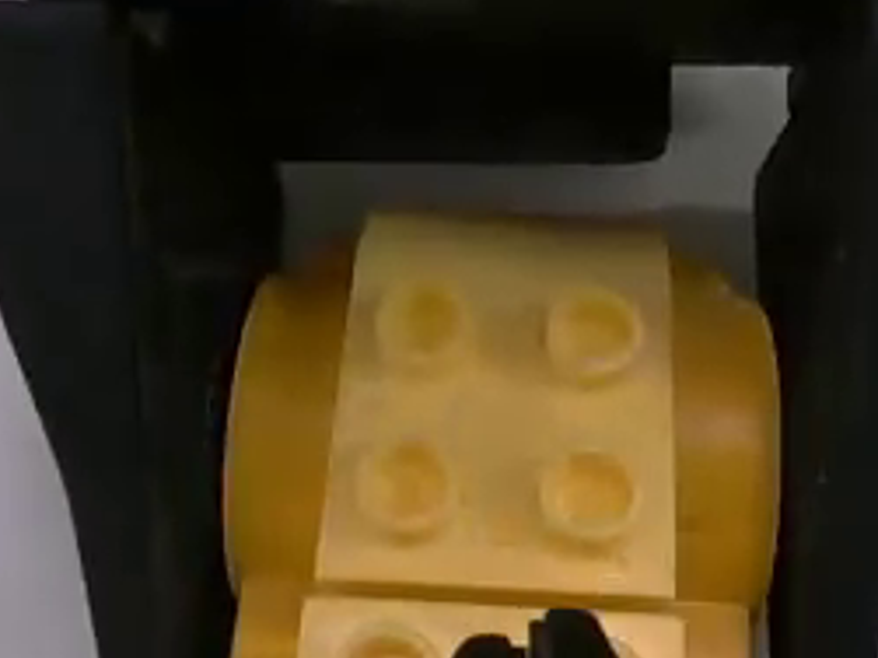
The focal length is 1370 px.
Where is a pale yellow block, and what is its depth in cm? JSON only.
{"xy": [505, 365], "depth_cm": 13.4}
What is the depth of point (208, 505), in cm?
13.7
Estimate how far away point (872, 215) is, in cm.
11.7
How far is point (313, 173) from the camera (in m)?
0.194
